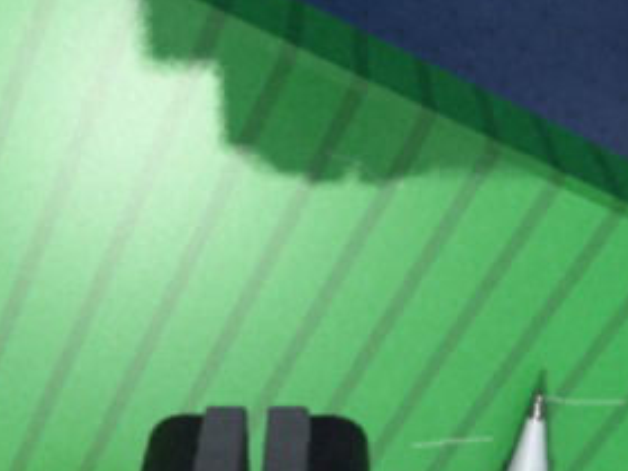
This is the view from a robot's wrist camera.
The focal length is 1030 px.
Given 10 cm, is point (483, 102) nearer the camera than that? True or false?

False.

So how far away from us is point (516, 431) in this picture?

Approximately 20.7 cm.

Point (158, 353) is how far from the camera?

Approximately 20.0 cm.

If I'm looking through this camera, how far away is point (158, 75)?

Approximately 17.2 cm.

Could you tell me how far apart point (158, 75) and point (402, 261) really are?

Approximately 5.5 cm.

Where along the depth axis is point (402, 261), counting from the camera?

Approximately 18.8 cm.

Check whether the distance from the camera to point (577, 198) is below 10 cm. True or false?

False.

